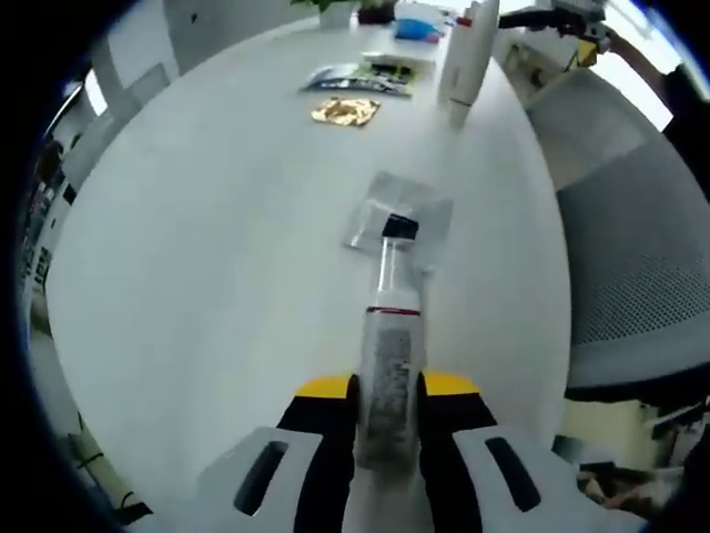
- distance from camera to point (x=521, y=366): 0.130 metres.
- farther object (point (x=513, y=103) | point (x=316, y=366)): Point (x=513, y=103).
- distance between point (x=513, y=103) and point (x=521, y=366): 0.404 metres.
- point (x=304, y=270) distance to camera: 0.146 metres.
